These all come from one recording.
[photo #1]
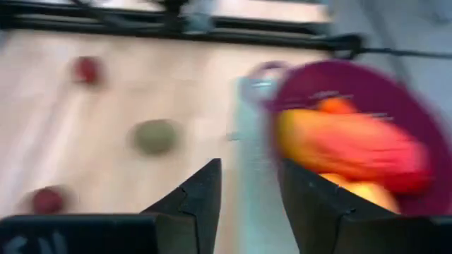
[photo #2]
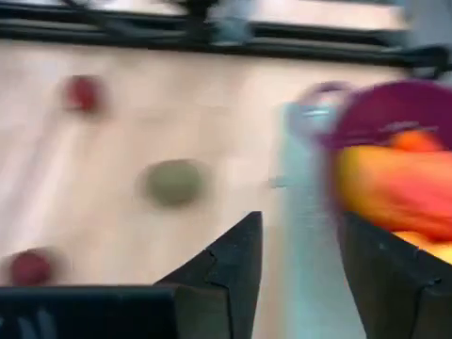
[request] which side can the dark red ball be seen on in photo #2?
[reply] Left
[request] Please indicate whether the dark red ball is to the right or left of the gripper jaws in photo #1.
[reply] Left
